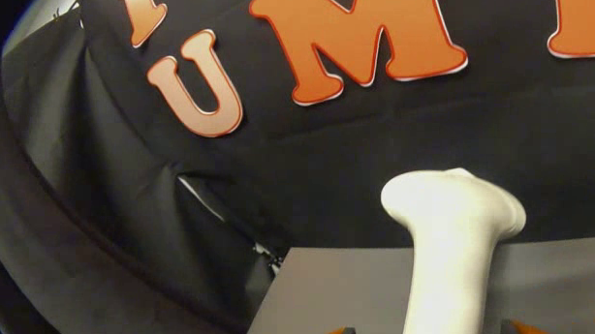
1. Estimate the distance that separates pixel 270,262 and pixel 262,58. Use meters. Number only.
1.095
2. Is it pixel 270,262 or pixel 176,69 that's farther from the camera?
pixel 270,262
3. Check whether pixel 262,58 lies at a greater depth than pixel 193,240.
No.
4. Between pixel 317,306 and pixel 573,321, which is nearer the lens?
pixel 573,321
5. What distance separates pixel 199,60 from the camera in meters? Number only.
0.786
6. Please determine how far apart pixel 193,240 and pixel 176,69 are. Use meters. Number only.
0.769
